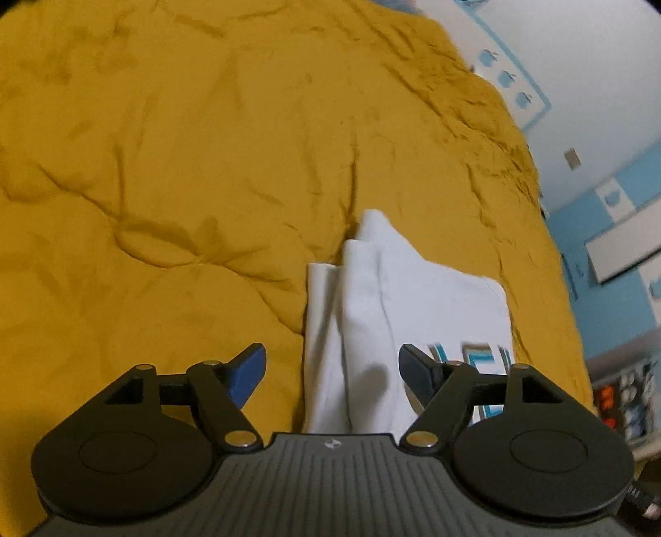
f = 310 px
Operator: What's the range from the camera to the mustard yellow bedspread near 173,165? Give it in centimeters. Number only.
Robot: 18.1
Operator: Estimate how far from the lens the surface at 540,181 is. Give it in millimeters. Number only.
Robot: 1727
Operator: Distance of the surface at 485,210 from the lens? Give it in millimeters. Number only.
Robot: 558
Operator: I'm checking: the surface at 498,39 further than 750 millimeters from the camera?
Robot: yes
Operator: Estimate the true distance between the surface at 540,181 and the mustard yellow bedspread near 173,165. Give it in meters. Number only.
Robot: 2.286
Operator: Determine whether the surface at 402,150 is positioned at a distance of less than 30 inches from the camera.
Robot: yes
